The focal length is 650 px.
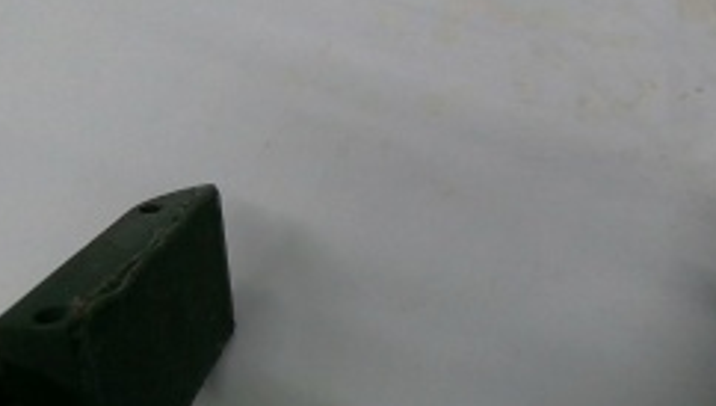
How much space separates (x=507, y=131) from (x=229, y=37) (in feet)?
0.194

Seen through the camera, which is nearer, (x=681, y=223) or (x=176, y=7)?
(x=681, y=223)

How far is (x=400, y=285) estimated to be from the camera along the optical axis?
0.107 m

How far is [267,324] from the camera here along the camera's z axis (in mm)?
106

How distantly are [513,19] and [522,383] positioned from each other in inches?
2.89

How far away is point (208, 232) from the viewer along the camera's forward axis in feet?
0.283

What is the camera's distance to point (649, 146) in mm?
114

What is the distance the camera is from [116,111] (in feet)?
0.418

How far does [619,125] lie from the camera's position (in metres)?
0.116

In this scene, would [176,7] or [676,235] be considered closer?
[676,235]

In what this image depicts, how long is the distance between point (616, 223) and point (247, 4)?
0.283 ft

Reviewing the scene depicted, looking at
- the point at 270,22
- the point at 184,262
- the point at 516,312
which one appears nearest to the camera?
the point at 184,262

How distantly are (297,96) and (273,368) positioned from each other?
0.051m

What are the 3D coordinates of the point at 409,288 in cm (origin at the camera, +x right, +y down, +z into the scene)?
(0.9, 1.4, 10.7)

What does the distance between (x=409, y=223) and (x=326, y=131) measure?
0.96 inches

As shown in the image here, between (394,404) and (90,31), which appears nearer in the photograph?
(394,404)

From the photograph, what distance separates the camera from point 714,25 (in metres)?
0.125

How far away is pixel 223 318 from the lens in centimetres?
10.1

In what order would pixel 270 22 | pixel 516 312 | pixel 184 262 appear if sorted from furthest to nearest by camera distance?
pixel 270 22, pixel 516 312, pixel 184 262

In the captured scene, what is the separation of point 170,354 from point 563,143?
0.251 ft

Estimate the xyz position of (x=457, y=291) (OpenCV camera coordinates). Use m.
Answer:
(0.017, 0.015, 0.105)

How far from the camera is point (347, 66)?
12.8cm

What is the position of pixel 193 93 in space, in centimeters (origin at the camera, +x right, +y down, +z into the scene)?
(-3.1, -2.1, 12.8)
